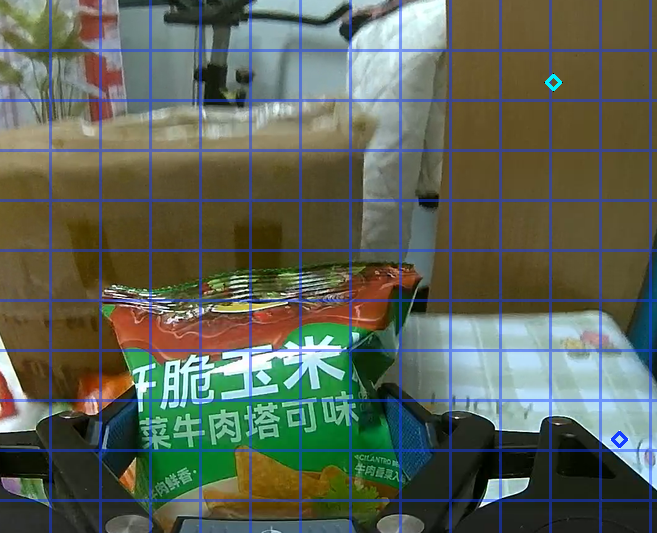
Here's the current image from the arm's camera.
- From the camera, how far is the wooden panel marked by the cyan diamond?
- 50.4 cm.
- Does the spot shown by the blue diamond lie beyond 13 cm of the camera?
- Yes.
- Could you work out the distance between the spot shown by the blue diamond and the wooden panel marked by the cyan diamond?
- 42.0 cm.
